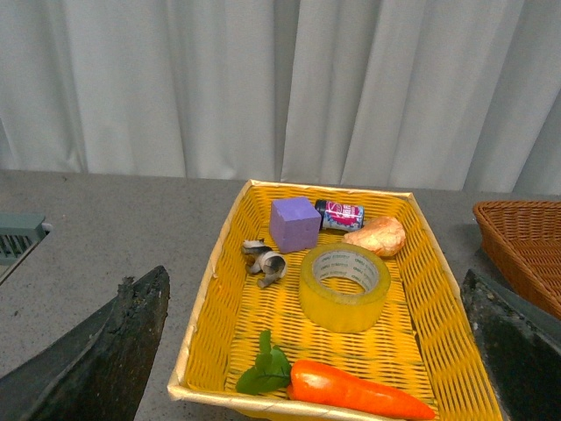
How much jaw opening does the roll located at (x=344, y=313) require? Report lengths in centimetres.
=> 9.9 centimeters
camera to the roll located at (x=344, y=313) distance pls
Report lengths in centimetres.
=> 39.1 centimeters
